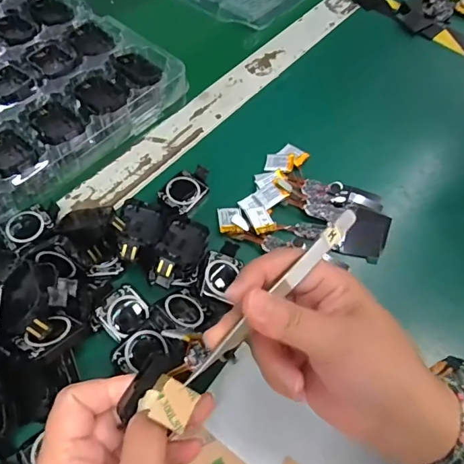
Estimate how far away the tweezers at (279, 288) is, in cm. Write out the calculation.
Edges: (353, 211), (189, 386)
True size across the line of sight ≈ 12.9 cm
Size in the image = sqrt((353 - 189)^2 + (386 - 211)^2) = 240 px
Focal length ≈ 450 px
Distance = focal length * true size / size in the image = 450 * 12.9 / 240 = 24.2 cm
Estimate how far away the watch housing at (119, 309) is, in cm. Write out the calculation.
Edges: (104, 330), (141, 297)
True size across the line of sight ≈ 3.4 cm
Size in the image = sqrt((141 - 104)^2 + (330 - 297)^2) = 50 px
Distance = focal length * true size / size in the image = 450 * 3.4 / 50 = 30.6 cm
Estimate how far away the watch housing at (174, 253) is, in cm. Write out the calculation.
Edges: (192, 220), (163, 288)
True size across the line of sight ≈ 5.4 cm
Size in the image = sqrt((192 - 163)^2 + (288 - 220)^2) = 74 px
Distance = focal length * true size / size in the image = 450 * 5.4 / 74 = 32.8 cm
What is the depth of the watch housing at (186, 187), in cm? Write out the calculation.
Edges: (205, 168), (170, 207)
True size across the line of sight ≈ 4.5 cm
Size in the image = sqrt((205 - 170)^2 + (207 - 168)^2) = 52 px
Distance = focal length * true size / size in the image = 450 * 4.5 / 52 = 38.9 cm
